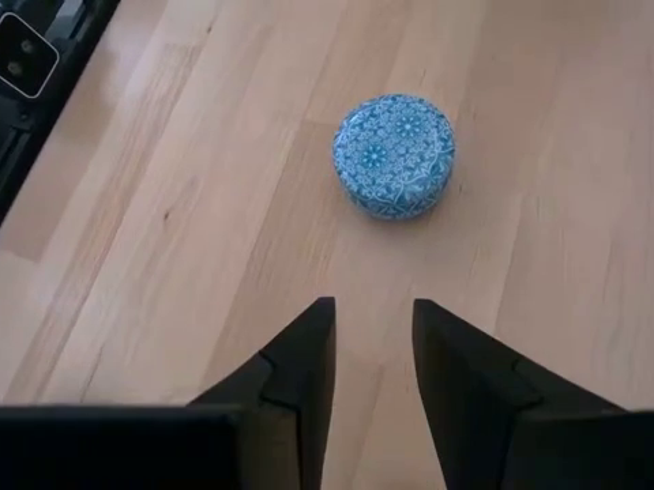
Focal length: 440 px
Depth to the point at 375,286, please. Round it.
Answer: about 23 cm
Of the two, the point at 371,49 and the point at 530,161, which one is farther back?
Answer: the point at 371,49
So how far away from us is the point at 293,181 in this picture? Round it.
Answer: about 26 cm
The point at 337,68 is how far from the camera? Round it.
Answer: about 28 cm
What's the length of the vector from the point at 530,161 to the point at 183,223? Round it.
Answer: about 20 cm
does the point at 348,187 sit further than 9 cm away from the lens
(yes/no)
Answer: yes
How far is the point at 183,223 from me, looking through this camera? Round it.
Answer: about 27 cm
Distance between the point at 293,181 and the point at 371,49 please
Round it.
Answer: about 10 cm
